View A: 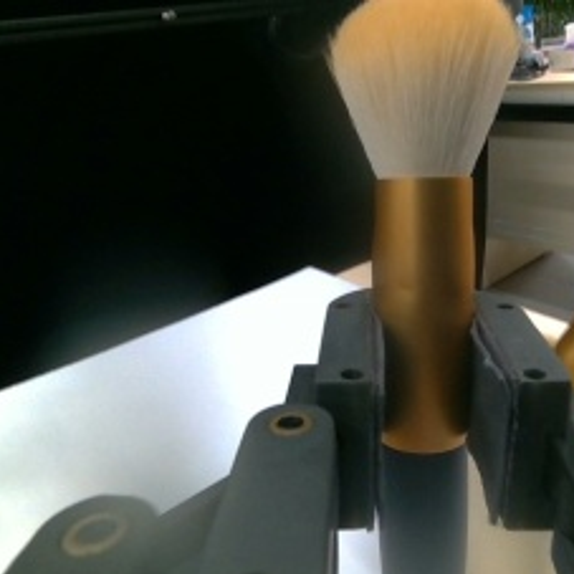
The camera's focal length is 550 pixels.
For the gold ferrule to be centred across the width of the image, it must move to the left.
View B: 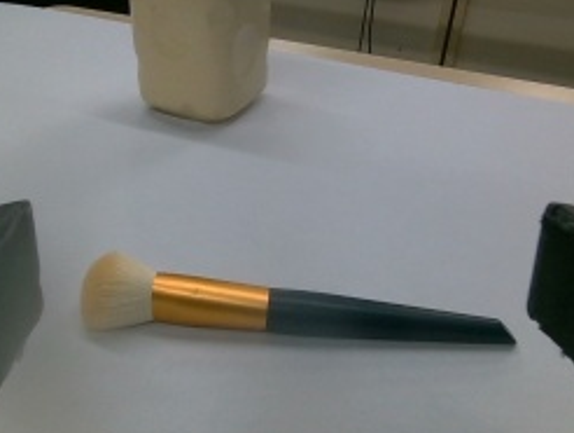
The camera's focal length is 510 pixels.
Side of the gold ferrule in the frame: left.
